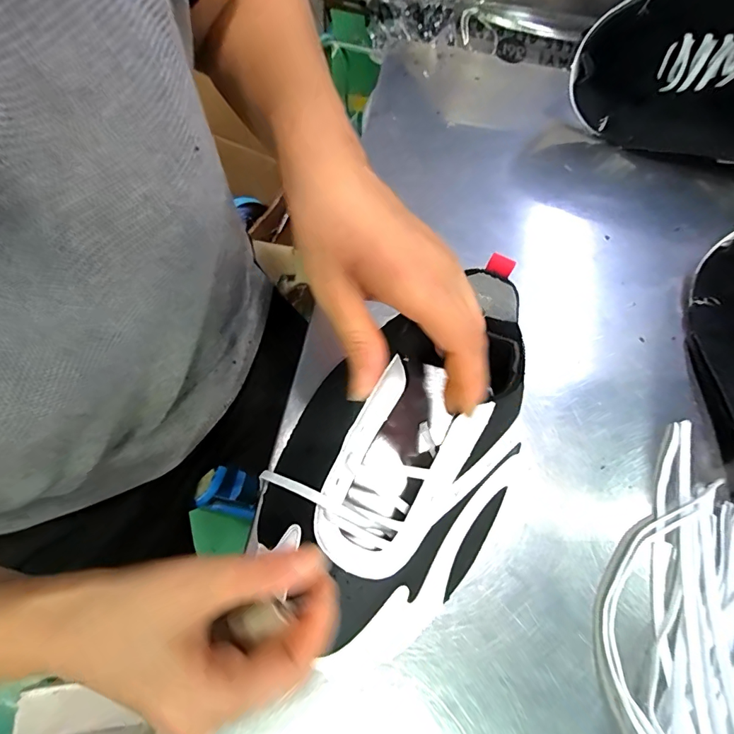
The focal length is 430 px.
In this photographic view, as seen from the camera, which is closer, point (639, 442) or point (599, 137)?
point (639, 442)

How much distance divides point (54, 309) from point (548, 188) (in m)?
0.43

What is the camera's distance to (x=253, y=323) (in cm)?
43.0

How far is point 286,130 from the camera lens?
223mm

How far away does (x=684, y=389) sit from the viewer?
349 mm

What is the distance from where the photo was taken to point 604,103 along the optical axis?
0.44m

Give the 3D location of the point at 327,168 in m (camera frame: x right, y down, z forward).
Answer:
(-0.019, -0.098, 0.209)

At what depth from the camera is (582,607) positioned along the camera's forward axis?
28.8 centimetres

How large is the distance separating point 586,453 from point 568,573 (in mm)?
88

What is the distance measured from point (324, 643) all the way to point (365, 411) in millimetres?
119

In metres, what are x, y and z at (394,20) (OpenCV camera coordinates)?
(0.034, -0.423, 0.519)

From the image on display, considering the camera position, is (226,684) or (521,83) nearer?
(226,684)

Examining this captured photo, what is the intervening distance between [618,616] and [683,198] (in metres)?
0.41

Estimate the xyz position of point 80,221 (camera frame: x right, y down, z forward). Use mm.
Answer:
(-109, -55, 161)

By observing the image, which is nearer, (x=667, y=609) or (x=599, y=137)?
(x=667, y=609)

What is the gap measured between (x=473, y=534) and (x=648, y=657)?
13.7cm

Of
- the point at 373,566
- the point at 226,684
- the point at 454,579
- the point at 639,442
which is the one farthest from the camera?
the point at 639,442

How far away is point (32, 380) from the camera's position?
16.4 centimetres

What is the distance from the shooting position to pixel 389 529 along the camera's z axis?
0.25 meters

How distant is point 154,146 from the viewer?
0.17 m

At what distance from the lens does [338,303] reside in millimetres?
208

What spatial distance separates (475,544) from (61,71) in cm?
31.4

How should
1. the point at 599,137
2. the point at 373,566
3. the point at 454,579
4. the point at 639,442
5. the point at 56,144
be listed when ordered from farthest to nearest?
the point at 599,137, the point at 639,442, the point at 454,579, the point at 373,566, the point at 56,144
